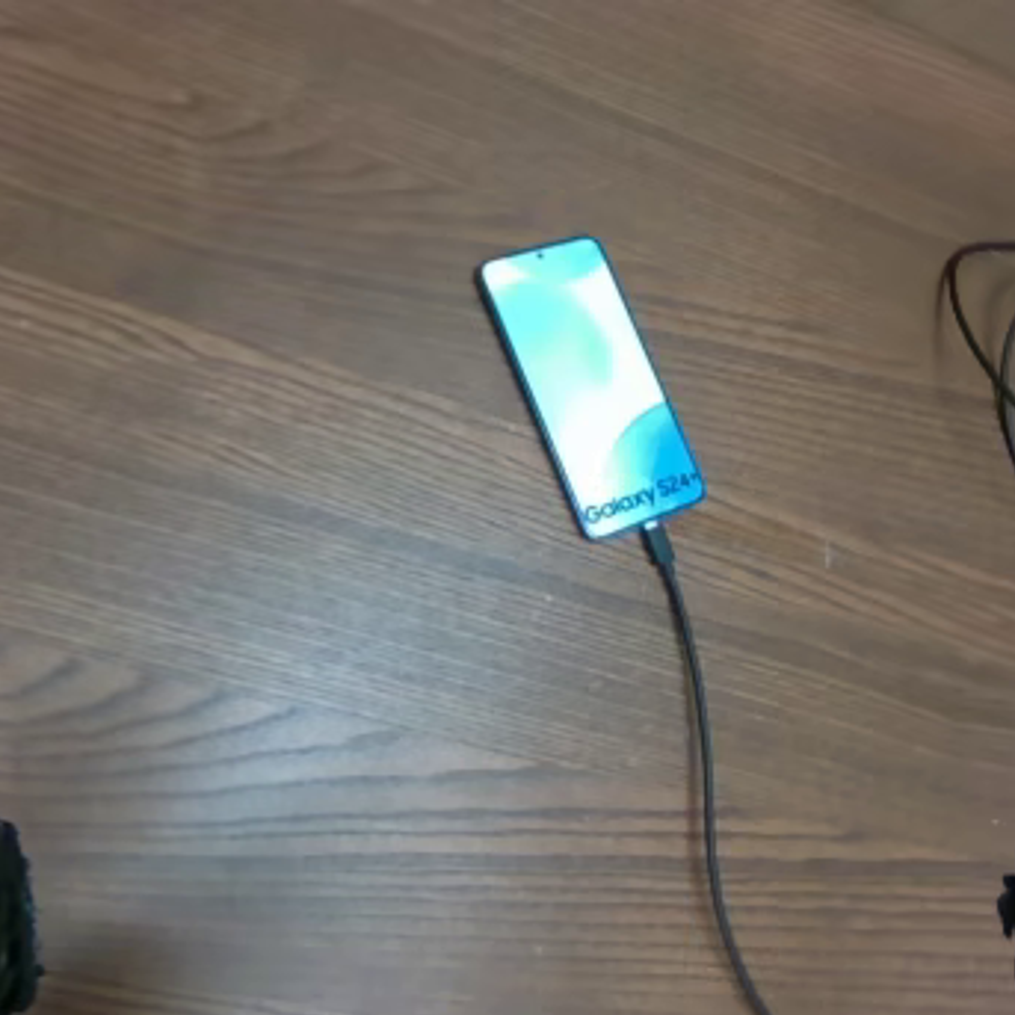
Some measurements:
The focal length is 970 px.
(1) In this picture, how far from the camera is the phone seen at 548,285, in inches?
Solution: 19.9 inches.
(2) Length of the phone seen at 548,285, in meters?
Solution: It's 0.155 meters long.
